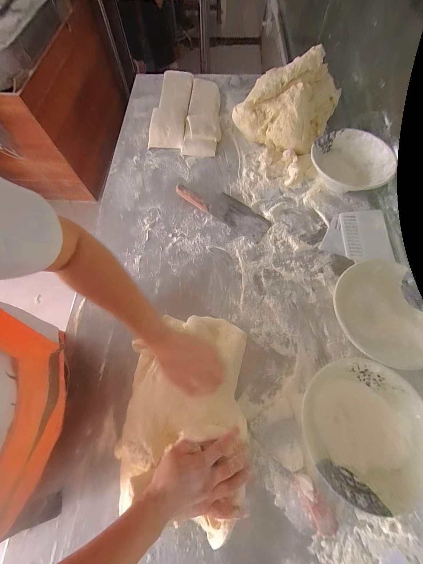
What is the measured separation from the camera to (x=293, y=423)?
441 mm

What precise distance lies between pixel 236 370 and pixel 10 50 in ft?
4.564

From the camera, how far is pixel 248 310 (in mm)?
531

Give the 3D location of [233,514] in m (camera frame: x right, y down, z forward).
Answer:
(0.032, 0.331, 0.312)

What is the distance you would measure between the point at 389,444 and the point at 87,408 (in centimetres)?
58.1

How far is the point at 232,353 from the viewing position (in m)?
0.456

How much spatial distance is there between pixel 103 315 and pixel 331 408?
53.5 cm

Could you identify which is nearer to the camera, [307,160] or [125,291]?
[125,291]

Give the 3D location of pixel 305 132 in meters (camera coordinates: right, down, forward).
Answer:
(0.275, -0.437, 0.639)

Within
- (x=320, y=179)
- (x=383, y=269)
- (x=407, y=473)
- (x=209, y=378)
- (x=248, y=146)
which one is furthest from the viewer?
(x=248, y=146)

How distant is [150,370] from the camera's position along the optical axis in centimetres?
43.4

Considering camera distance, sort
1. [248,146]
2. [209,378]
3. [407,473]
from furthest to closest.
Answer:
[248,146]
[407,473]
[209,378]

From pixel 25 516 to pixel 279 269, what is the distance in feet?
2.106

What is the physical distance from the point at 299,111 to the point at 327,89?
15.5 cm

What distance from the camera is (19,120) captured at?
0.996 meters

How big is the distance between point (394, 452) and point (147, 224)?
723 millimetres

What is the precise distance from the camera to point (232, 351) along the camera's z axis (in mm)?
458

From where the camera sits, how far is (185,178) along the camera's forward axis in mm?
682

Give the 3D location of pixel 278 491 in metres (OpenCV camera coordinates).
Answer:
(0.124, 0.387, 0.405)

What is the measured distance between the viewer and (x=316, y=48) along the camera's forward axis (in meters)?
0.640

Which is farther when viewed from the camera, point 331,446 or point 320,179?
point 320,179

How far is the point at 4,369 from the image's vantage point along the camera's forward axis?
0.172 meters

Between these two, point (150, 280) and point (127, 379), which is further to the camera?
point (150, 280)
